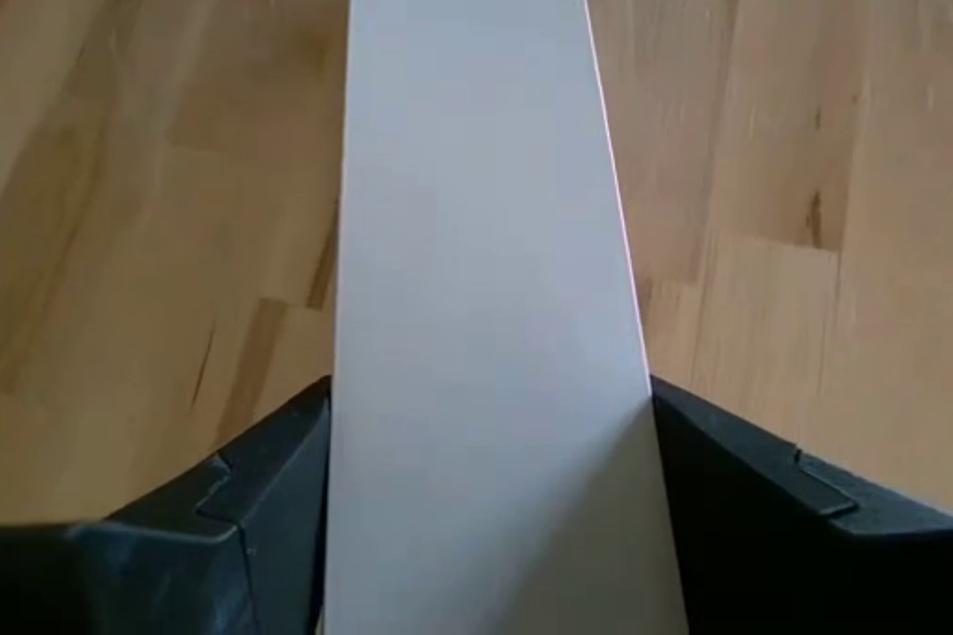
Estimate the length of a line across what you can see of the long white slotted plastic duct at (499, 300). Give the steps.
Actual size ≈ 4.7 cm
Opposite edges: (339, 300), (634, 300)
Size in pixels = 634 - 339 = 295 px
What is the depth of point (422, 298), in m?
0.095
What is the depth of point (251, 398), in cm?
17.9
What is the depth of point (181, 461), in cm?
17.6
